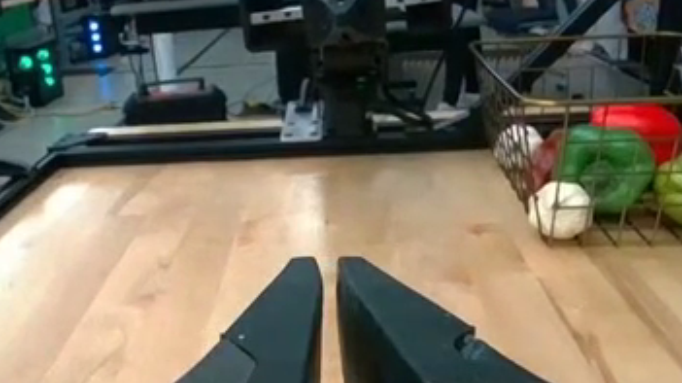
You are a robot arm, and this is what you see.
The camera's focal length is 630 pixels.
The green pepper @ (605, 158) is approximately 7.2 cm in width.
From the viewpoint of this photo, the green pepper @ (605, 158) is 51.8 cm away.
